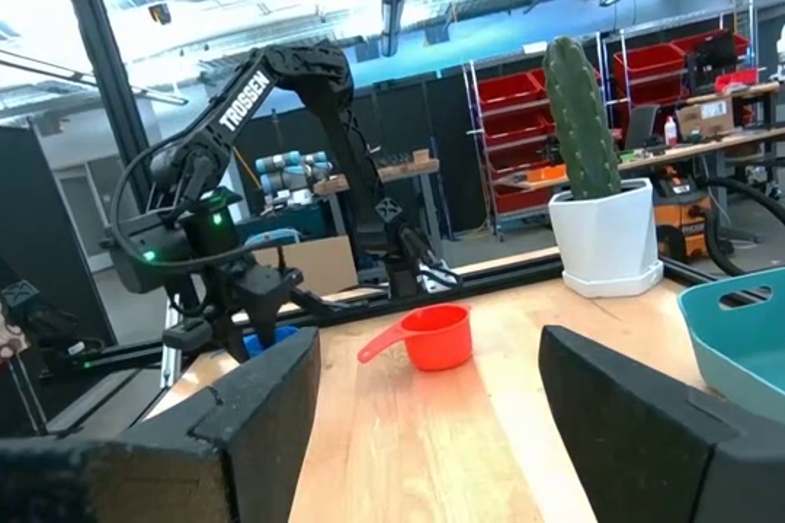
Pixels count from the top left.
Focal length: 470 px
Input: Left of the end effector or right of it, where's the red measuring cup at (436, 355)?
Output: right
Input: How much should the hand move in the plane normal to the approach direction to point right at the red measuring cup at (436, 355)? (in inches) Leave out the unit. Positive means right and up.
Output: (1.9, -9.0)
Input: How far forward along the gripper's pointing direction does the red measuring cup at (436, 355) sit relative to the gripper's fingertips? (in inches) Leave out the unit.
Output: 14.6
